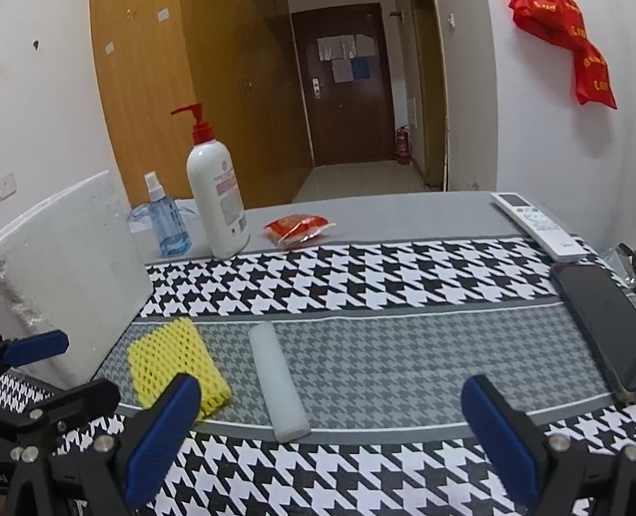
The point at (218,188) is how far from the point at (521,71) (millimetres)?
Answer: 1240 mm.
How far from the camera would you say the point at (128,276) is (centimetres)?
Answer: 30.6 cm.
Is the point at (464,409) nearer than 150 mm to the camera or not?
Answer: Yes.
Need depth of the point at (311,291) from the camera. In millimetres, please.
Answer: 301 mm.
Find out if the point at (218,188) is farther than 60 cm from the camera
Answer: No.
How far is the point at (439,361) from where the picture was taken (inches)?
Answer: 7.9 in.
